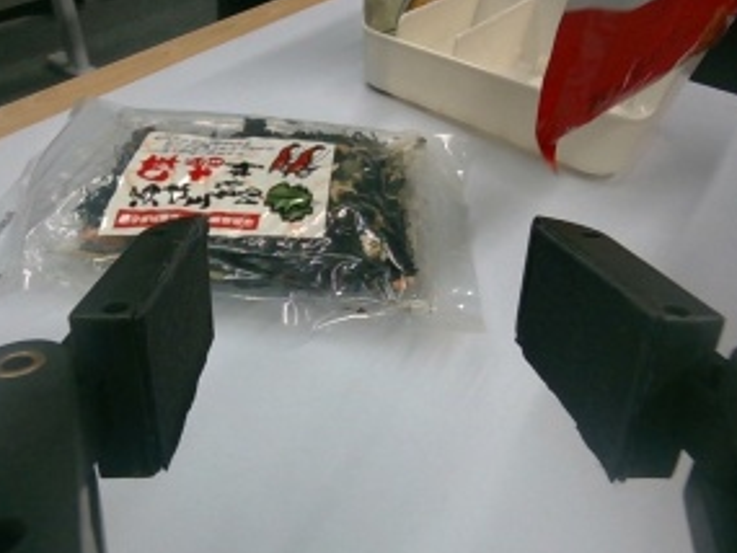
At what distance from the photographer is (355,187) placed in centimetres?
32.0

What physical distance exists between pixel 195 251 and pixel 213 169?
0.242 m

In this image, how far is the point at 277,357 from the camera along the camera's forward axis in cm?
26.4

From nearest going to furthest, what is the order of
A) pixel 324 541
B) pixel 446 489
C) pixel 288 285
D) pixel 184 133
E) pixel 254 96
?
pixel 324 541 < pixel 446 489 < pixel 288 285 < pixel 184 133 < pixel 254 96

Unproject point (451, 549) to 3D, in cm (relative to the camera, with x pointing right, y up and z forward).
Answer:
(3.1, -10.2, 21.1)

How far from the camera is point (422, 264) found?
0.295 meters

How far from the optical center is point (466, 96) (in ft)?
1.352

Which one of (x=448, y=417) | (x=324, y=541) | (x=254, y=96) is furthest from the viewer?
(x=254, y=96)

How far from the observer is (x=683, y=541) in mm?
226

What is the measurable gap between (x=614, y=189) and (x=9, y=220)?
382 millimetres

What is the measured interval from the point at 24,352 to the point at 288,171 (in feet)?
0.860

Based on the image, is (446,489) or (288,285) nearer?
(446,489)

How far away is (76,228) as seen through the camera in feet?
0.946

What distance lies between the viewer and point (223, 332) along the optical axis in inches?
10.70

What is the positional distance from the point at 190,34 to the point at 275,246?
382 mm

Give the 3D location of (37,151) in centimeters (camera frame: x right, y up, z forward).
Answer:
(-22.1, 8.4, 36.0)

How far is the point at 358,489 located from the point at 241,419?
5.8 centimetres

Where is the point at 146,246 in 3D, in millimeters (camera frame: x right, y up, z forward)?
(-38, 5, 94)

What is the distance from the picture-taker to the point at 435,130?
42.8cm

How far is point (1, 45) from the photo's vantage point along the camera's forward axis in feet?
6.170

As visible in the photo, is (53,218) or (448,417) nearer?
(448,417)

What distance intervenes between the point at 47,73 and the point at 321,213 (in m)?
1.916
